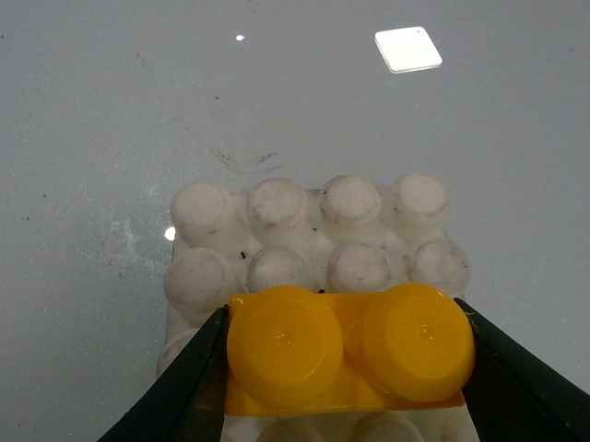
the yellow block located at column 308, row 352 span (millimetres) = 54
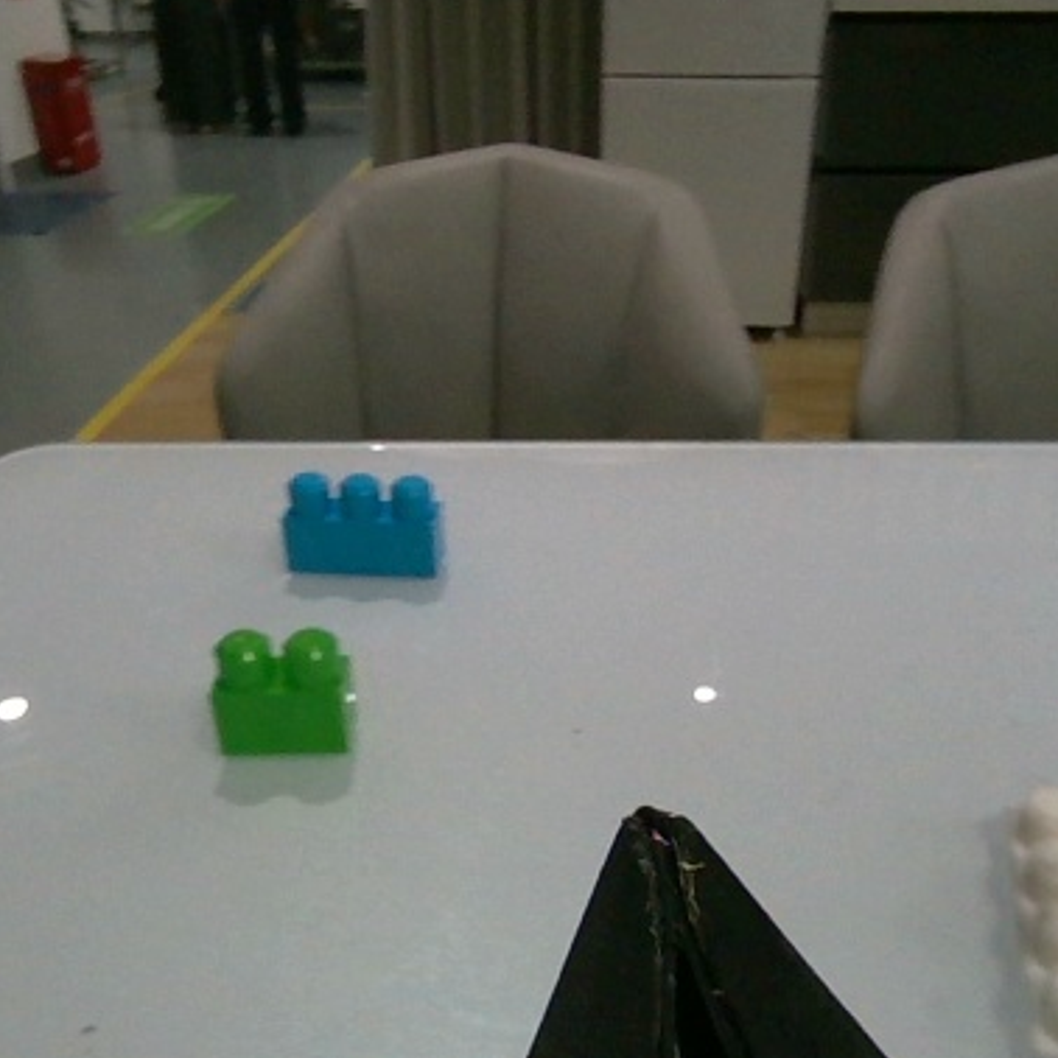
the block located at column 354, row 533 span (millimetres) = 96
